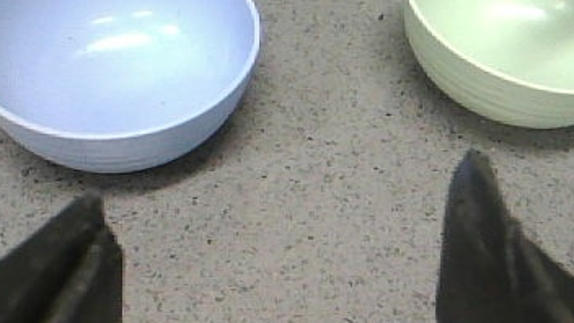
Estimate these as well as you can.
**Question:** Are the gripper's fingertips right or left of the green bowl at x=532, y=53 from this viewpoint?
**Answer:** Left

**Question:** The green bowl at x=532, y=53 stays where it is. Does the blue bowl at x=108, y=53 need to be moved left or right to reach it?
**Answer:** Right

